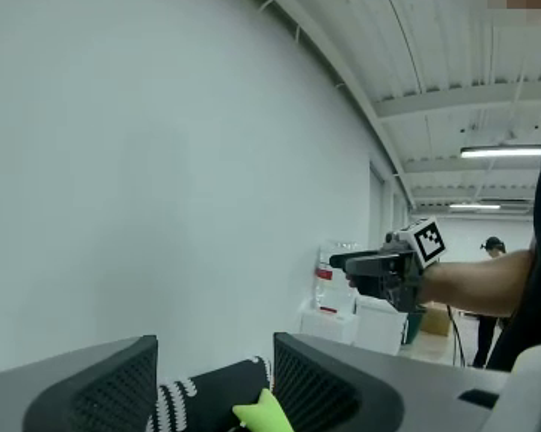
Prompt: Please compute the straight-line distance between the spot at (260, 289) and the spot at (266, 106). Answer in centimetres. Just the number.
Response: 93.2

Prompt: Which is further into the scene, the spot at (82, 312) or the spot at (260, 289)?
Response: spot at (260, 289)

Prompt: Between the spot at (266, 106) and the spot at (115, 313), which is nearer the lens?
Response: spot at (115, 313)

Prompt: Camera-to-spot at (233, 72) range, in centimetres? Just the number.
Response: 96.5

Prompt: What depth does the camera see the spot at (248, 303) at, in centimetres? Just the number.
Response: 97.8

